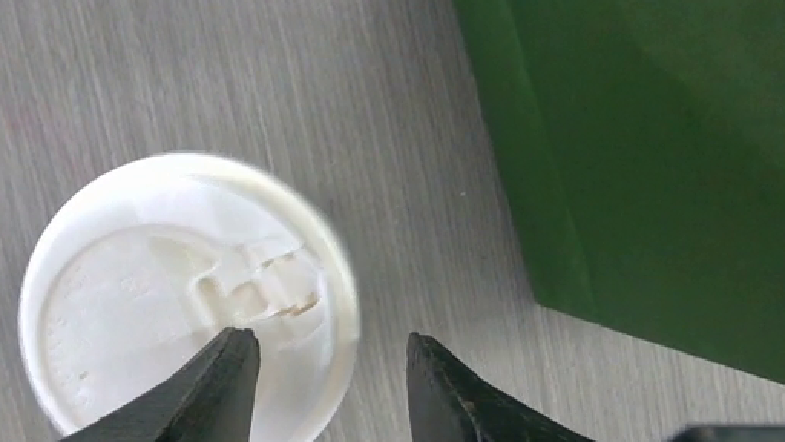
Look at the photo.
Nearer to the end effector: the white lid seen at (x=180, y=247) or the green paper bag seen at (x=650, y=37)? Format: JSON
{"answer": "white lid"}
